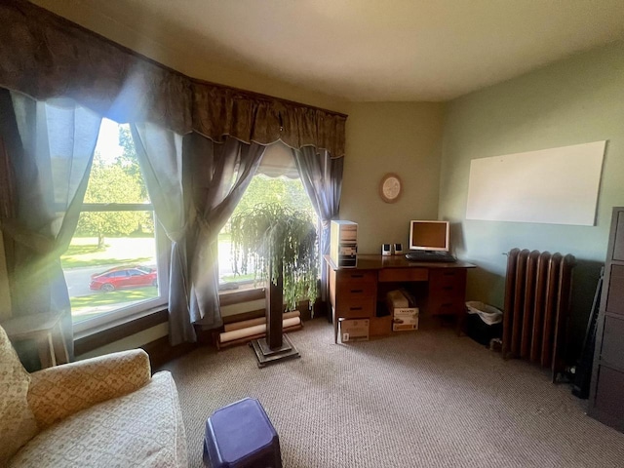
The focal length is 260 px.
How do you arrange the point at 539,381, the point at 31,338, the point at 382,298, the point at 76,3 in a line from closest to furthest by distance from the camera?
the point at 31,338, the point at 76,3, the point at 539,381, the point at 382,298

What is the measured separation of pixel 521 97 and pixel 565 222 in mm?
1152

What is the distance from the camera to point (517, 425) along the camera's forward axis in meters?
1.55

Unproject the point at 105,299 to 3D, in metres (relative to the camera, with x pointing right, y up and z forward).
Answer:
(-1.44, -0.46, 1.83)

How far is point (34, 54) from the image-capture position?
1263 mm

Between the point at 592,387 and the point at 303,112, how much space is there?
116 inches

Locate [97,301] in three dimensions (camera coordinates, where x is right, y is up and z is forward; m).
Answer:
(-1.46, -0.46, 1.78)

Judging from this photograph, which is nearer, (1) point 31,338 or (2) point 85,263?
(1) point 31,338

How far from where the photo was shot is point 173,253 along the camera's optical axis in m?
2.04

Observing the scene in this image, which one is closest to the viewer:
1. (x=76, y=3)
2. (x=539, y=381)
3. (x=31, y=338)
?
(x=31, y=338)

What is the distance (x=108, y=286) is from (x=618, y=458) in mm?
3163

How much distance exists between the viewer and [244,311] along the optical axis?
8.56ft

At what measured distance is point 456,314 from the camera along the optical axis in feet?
8.61

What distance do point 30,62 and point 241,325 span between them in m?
2.17

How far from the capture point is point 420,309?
2967mm

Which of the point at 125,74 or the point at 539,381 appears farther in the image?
the point at 539,381

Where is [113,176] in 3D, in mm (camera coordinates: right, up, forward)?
(-1364, 392, 1800)

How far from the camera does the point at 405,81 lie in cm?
242

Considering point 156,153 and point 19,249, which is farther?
point 156,153

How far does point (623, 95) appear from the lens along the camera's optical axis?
69.1 inches

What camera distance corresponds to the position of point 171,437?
0.98m

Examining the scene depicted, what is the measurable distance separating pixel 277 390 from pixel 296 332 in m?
0.85

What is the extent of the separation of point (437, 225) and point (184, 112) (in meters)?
2.63
